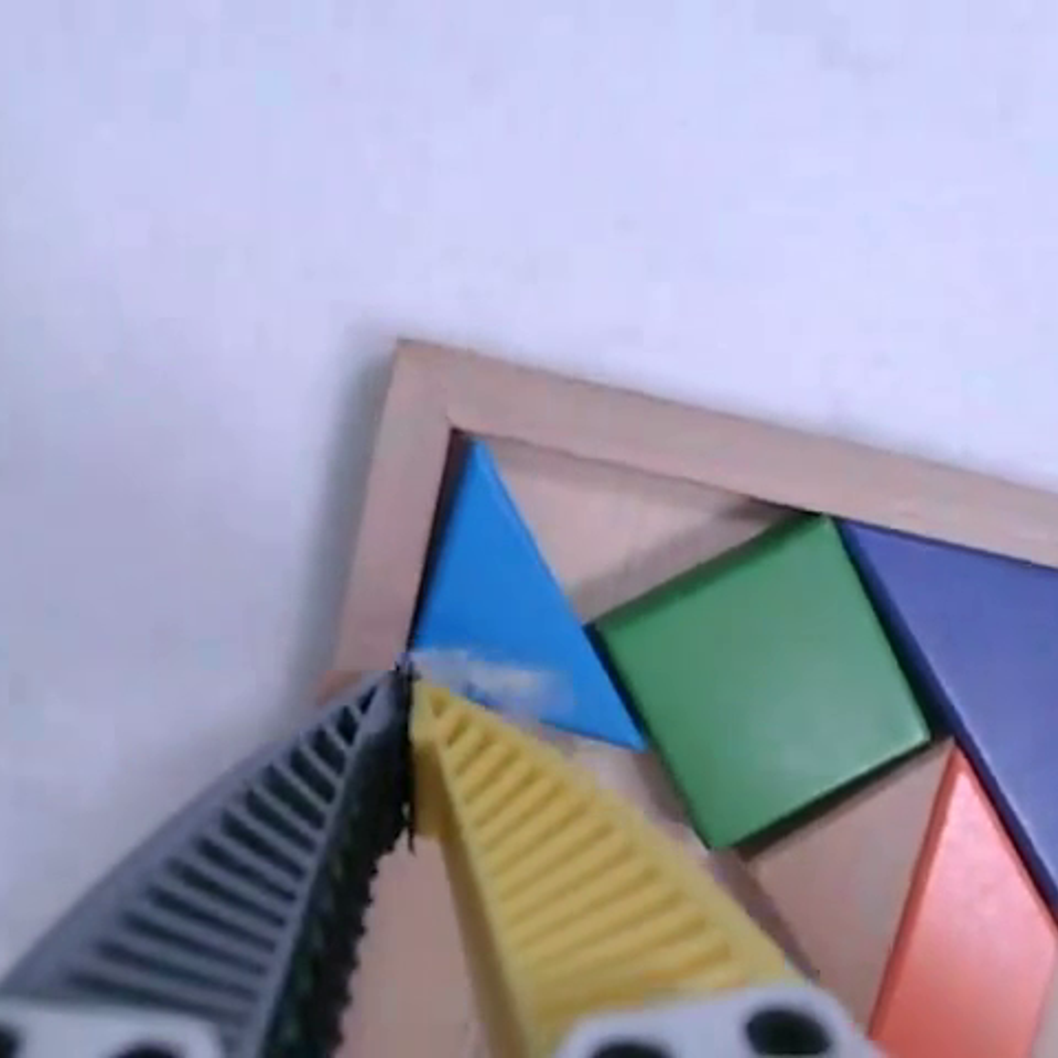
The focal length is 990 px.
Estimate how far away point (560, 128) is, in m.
0.14
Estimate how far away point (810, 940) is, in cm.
13.9
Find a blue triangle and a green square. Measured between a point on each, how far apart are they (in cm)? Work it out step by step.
Blue triangle: at (494, 605), depth ≈ 13.2 cm
Green square: at (759, 671), depth ≈ 13.4 cm
Difference in the image plane ≈ 3.7 cm
Depth difference = 13.4 - 13.2 = 0.2 cm
Total distance = sqrt(difference in the image plane^2 + depth difference^2) = sqrt(3.7^2 + 0.2^2) = 3.7 cm
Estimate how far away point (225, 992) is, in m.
0.08
